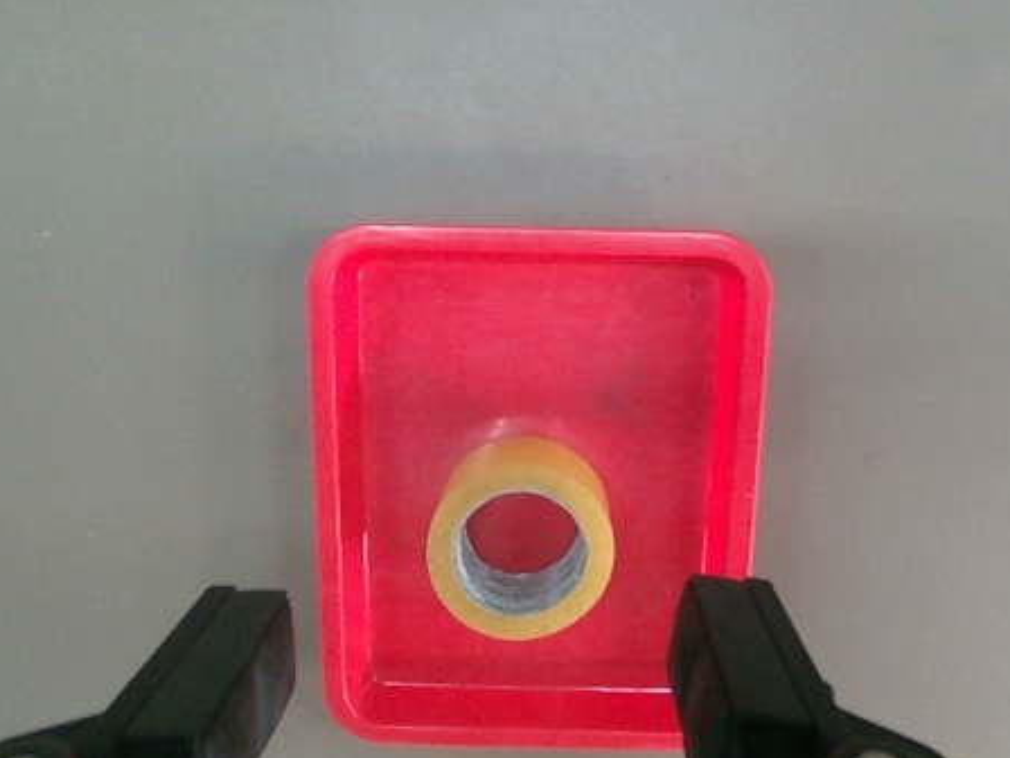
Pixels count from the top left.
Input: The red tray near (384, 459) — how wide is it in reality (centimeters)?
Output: 27 centimeters
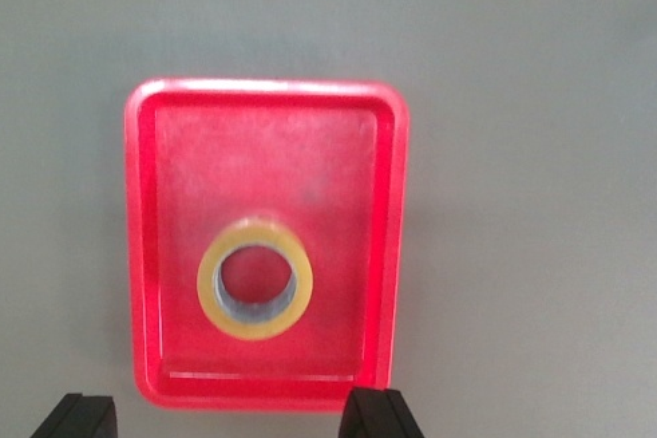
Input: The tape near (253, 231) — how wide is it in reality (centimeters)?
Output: 11 centimeters
